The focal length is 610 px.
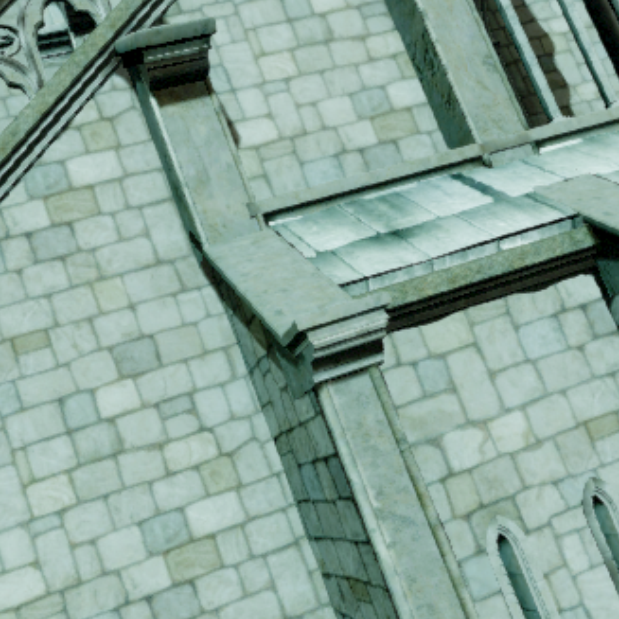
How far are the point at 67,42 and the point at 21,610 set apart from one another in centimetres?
816

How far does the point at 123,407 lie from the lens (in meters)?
5.44

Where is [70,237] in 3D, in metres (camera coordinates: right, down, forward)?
(-2.36, -0.69, 5.87)

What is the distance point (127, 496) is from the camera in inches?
203

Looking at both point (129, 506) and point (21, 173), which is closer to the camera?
point (129, 506)

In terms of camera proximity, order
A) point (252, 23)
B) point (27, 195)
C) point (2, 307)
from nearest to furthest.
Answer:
point (2, 307) → point (27, 195) → point (252, 23)

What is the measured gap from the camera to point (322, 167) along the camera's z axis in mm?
6990

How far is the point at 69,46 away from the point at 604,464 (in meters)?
8.93

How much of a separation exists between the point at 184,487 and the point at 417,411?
7.14ft

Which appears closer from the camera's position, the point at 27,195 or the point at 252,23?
the point at 27,195

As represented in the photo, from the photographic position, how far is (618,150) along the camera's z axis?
7259mm

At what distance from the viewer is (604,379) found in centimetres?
586

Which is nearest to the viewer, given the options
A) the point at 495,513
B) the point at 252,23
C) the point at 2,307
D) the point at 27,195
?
the point at 495,513

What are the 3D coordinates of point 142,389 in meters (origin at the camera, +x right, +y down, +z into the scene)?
(-1.60, 0.76, 5.56)

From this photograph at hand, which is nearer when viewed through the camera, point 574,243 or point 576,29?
point 574,243

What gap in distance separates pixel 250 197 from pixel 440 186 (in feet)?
6.33

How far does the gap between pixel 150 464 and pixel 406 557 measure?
246 centimetres

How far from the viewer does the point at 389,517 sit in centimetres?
425

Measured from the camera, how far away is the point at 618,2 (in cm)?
906

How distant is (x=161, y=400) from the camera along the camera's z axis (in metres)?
5.57

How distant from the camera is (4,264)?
5.58m

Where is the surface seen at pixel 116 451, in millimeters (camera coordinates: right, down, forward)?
(-1795, 1309, 5276)

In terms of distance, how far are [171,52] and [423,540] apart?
482 cm
